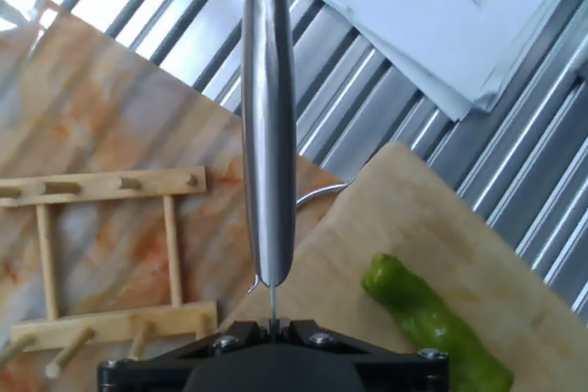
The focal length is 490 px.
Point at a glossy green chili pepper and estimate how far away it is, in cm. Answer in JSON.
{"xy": [431, 326], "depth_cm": 39.0}
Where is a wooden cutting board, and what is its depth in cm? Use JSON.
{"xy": [398, 215], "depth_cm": 41.9}
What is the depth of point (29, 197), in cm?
38.5
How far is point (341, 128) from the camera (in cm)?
43.2
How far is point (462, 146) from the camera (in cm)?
44.9
